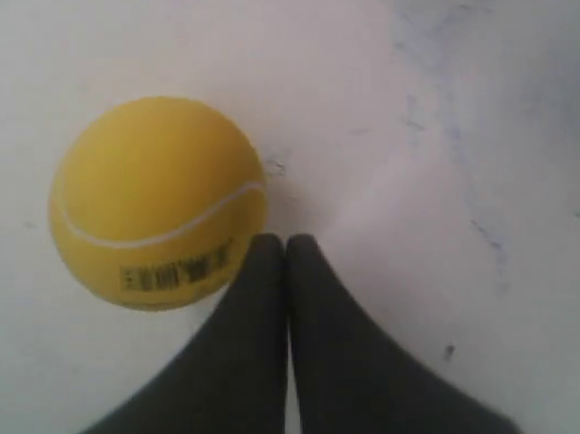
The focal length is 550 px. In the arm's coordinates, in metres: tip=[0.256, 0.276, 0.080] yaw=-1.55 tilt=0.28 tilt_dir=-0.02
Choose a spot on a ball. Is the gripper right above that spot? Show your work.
Ball: at (157, 207)
Spot straight below the gripper: (272, 236)
Error right in the picture: about -0.028 m
Error up in the picture: about 0.021 m
Picture right, in the arm's axes = (cos(yaw), sin(yaw)) = (cos(-1.55), sin(-1.55)) = (0.021, -1.000)
Picture up, in the arm's axes = (-sin(yaw), cos(yaw)) = (1.000, 0.021)
Move = error right * picture right + error up * picture up = -0.028 * (0.021, -1.000) + 0.021 * (1.000, 0.021) = (0.020, 0.028) m
Goal = tip + move = (0.256, 0.276) + (0.020, 0.028) = (0.276, 0.304) m
Distance to move = sqrt(0.020^2 + 0.028^2) = 0.034 m
Lined up (within 0.02 m)? 0.034 >= 0.02, so no
